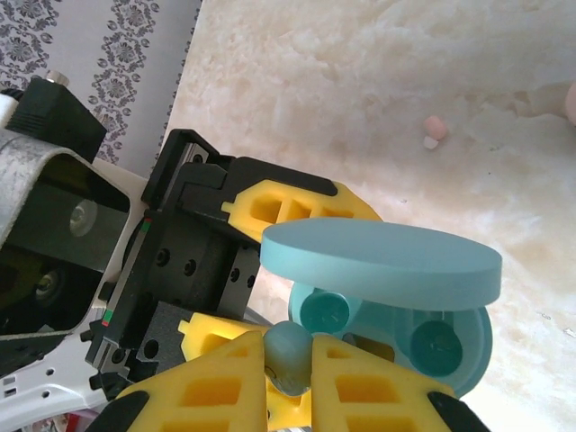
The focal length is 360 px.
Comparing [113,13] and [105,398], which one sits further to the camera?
[113,13]

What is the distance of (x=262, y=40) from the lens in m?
0.47

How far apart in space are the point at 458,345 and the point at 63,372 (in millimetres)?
360

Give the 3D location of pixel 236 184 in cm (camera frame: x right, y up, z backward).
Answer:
(-1.8, 1.3, -12.6)

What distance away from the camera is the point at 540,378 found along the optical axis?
0.809 ft

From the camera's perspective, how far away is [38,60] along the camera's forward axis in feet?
1.64

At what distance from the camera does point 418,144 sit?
1.053 feet

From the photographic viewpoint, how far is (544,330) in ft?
0.81

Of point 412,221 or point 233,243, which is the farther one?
point 412,221

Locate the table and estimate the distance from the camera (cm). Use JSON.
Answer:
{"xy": [360, 72], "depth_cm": 36.9}

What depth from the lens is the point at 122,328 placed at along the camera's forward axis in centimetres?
11.9

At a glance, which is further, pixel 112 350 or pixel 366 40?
pixel 366 40

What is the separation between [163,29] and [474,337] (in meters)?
0.69

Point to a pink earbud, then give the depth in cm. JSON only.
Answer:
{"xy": [435, 124], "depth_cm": 30.3}

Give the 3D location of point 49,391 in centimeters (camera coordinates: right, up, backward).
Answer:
(-21.2, -15.3, -31.1)

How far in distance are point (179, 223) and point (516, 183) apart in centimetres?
25.7

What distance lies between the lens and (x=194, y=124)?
54.6cm

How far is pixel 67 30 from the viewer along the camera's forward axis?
1.687 feet

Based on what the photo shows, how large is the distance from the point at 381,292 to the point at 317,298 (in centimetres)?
4.7
